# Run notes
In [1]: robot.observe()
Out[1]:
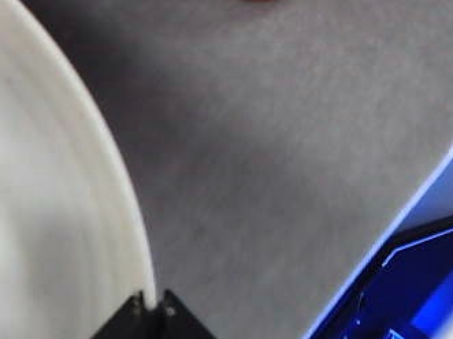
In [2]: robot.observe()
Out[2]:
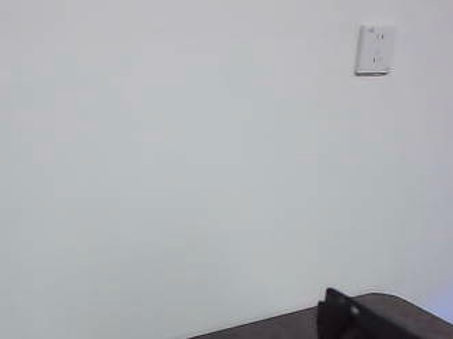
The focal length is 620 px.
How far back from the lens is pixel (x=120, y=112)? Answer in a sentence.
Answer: I'd estimate 940 mm.
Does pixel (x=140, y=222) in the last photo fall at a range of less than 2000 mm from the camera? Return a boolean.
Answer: true
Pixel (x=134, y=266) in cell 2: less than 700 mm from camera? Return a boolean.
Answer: false
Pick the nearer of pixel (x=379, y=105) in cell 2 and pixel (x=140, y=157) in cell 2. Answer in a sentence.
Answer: Pixel (x=140, y=157) in cell 2 is closest.
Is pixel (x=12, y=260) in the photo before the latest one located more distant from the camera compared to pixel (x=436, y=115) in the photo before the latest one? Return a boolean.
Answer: false
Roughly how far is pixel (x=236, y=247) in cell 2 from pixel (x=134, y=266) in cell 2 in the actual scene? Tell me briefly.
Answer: Somewhere around 204 mm.
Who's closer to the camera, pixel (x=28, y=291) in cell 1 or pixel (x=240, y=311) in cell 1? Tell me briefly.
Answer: Pixel (x=28, y=291) in cell 1, I think.
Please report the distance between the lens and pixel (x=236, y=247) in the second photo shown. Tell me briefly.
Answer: Somewhere near 1133 mm.
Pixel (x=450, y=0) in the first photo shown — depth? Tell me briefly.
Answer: Somewhere near 364 mm.
